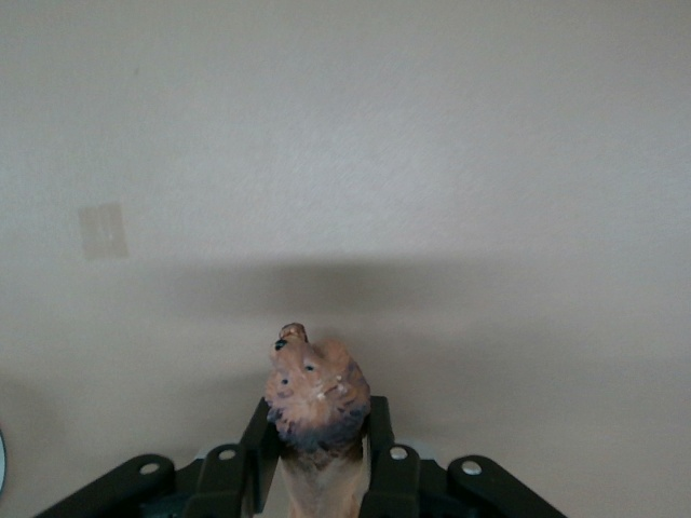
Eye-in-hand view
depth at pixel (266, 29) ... 22.0 centimeters
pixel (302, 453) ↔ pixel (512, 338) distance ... 15.8 centimeters
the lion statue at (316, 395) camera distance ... 12.0 centimeters
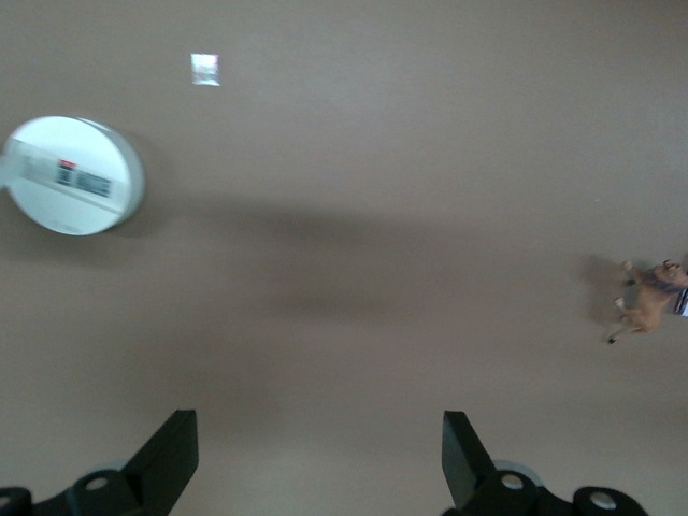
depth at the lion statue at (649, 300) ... 48.3 centimeters
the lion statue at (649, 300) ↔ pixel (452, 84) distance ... 33.9 centimeters
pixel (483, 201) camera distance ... 48.4 centimeters
